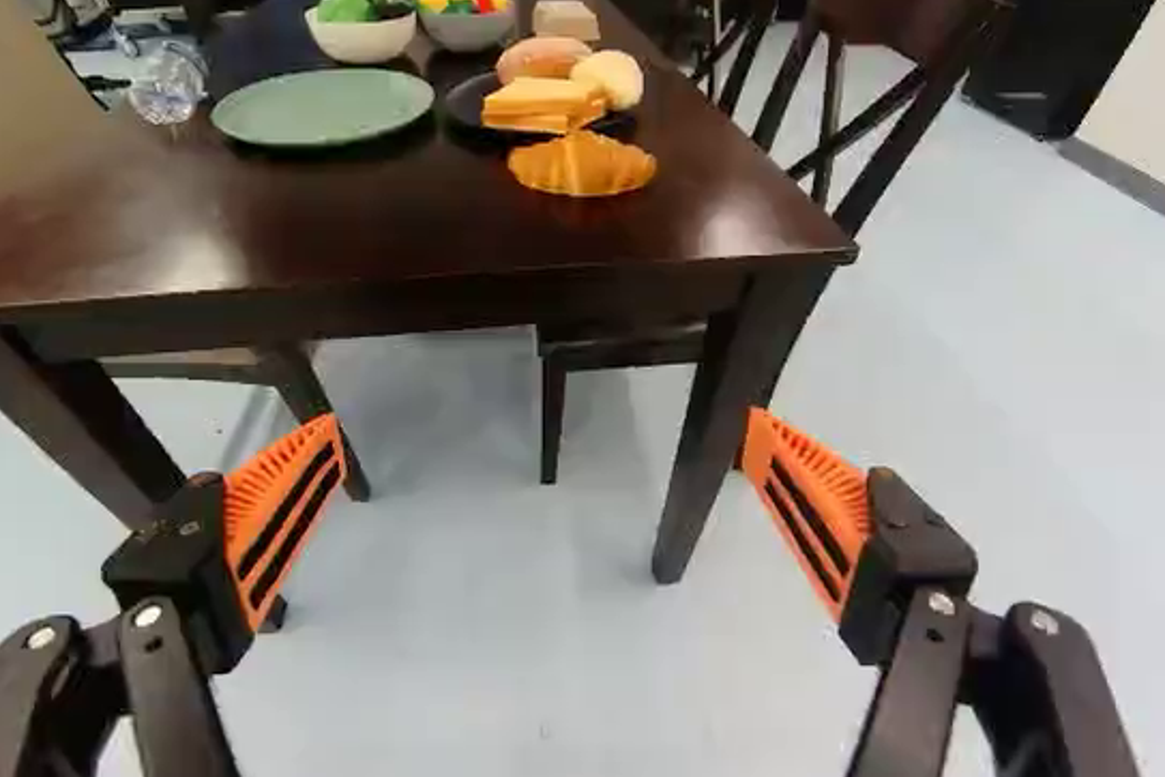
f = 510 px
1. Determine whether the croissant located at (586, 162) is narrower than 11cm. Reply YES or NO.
YES
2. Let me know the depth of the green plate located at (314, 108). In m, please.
0.636
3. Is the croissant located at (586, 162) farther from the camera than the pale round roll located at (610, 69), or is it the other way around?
pale round roll
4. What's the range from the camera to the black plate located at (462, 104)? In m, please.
0.636
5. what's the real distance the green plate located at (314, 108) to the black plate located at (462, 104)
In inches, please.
7.3
